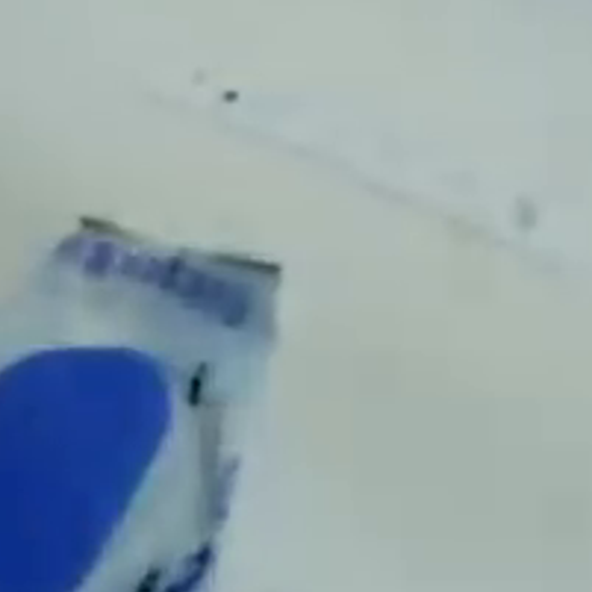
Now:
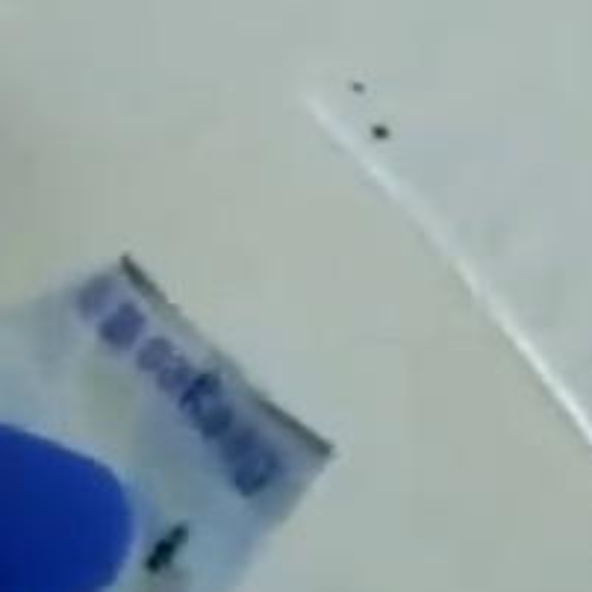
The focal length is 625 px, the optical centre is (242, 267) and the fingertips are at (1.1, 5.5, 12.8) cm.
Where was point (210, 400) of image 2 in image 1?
[184, 275]
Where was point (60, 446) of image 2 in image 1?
[90, 348]
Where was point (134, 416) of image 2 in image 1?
[133, 308]
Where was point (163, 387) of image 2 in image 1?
[146, 281]
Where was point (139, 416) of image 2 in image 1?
[137, 306]
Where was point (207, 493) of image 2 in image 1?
[210, 336]
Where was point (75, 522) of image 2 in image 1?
[123, 396]
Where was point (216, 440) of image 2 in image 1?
[199, 299]
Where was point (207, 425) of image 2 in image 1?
[188, 292]
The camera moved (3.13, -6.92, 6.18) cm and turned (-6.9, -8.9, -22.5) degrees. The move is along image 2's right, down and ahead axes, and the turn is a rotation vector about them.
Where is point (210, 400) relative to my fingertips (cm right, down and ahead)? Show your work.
Match in image 1: (184, 275)
Lens distortion: small
Without the rotation = (184, 275) rotated by (6.9, 8.9, 22.5) degrees = (295, 197)
Parallax in y = 197 - 400 = -203 px
Pixels from centre = 197 - 267 = -70 px
Depth = (focal length * move down - pixels from centre * move ahead) / parallax = (625 * (-6.92) - (-70) * 6.18) / (-203) = (-4325 - (-432.6)) / (-203) = -3892.4 / (-203) = 19.2 cm
Right of the camera = (x - centre x) * depth / focal length = (210 - 242) * 19.2 / 625 = -1.0 cm
Down from the camera = (y - centre y) * depth / focal length = (400 - 267) * 19.2 / 625 = 4.1 cm
Offset = (right, down, depth) - fingertips = (-1.0, 4.1, 19.2) - (1.1, 5.5, 12.8) = (-2.1, -1.4, 6.4) cm
Would the fingertips close on that exact spot? no
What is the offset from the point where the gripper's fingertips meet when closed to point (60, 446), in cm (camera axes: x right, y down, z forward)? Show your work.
Match in image 1: (90, 348)
Lens distortion: noticeable, but triangulation still works here
Without the rotation = (90, 348) rotated by (6.9, 8.9, 22.5) degrees = (184, 229)
Parallax in y = 229 - 446 = -217 px
Pixels from centre = 229 - 267 = -38 px
Depth = (focal length * move down - pixels from centre * move ahead) / parallax = (625 * (-6.92) - (-38) * 6.18) / (-217) = (-4325 - (-234.84)) / (-217) = -4090.16 / (-217) = 18.8 cm
Right of the camera ~ -5.8 cm
Down from the camera ~ 5.7 cm
Offset = (right, down, depth) - fingertips = (-5.8, 5.7, 18.8) - (1.1, 5.5, 12.8) = (-6.9, 0.2, 6.0) cm
Would the fingertips close on that exact spot? no
